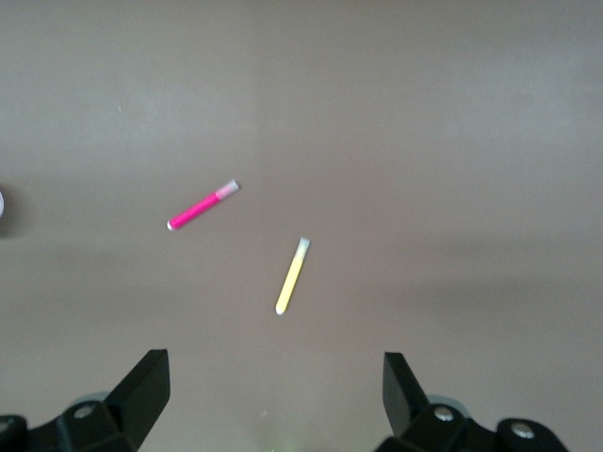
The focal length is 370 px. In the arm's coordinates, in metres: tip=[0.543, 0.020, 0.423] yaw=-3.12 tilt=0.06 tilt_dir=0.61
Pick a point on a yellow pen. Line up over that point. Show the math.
Yellow pen: at (292, 276)
Going straight down, the gripper lands at: (308, 224)
Gap right in the image: about -0.028 m
Gap up in the image: about -0.086 m
Image right, in the arm's axes = (cos(yaw), sin(yaw)) = (cos(-3.12), sin(-3.12)) = (-1.000, -0.022)
Image up, in the arm's axes = (-sin(yaw), cos(yaw)) = (0.022, -1.000)
Move = gap right * image right + gap up * image up = -0.028 * (-1.000, -0.022) + (-0.086) * (0.022, -1.000) = (0.026, 0.087) m
New position = tip + move = (0.543, 0.020) + (0.026, 0.087) = (0.569, 0.107) m
Distance to move = sqrt(0.026^2 + 0.087^2) = 0.091 m
Lined up already (within 0.02 m)? 0.091 >= 0.02, so no
